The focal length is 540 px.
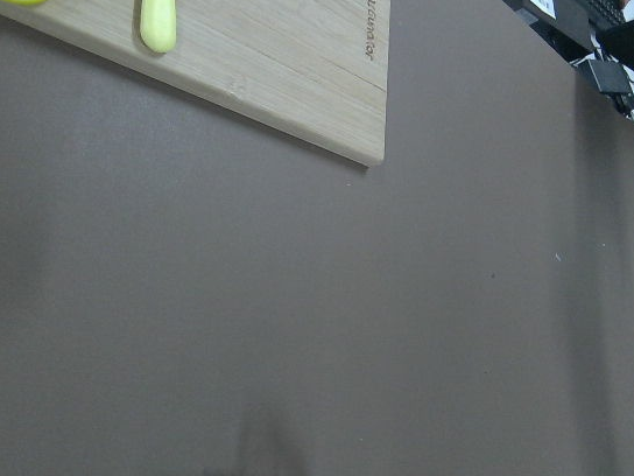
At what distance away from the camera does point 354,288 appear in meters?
0.42

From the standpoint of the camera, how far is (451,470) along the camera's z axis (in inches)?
18.27

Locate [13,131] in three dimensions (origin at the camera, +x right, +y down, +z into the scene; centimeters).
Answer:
(-15.7, -5.5, 27.3)

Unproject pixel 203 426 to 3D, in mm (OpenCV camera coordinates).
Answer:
(-67, 111, 320)

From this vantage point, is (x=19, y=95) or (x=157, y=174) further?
(x=157, y=174)

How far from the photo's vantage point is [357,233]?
43.1 cm

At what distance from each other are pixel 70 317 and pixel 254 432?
0.445 feet

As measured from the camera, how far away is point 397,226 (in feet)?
1.53

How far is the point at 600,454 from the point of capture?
0.65m

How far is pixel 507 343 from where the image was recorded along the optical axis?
55.0 cm

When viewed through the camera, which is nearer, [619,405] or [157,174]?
[157,174]

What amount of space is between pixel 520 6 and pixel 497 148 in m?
0.32

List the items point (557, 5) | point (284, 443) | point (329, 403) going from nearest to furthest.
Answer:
1. point (284, 443)
2. point (329, 403)
3. point (557, 5)

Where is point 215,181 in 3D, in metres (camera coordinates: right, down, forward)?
(-0.066, -0.037, 0.351)

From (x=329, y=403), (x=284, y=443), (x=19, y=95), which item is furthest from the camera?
(x=329, y=403)

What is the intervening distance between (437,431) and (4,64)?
0.41m

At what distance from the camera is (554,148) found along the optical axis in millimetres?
687

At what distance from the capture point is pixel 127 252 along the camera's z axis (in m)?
0.30

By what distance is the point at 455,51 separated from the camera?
0.57 metres

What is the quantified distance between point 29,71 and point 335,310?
25.0 centimetres

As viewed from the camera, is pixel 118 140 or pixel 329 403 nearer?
pixel 118 140

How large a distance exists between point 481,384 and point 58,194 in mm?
401

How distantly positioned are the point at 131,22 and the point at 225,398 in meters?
0.23
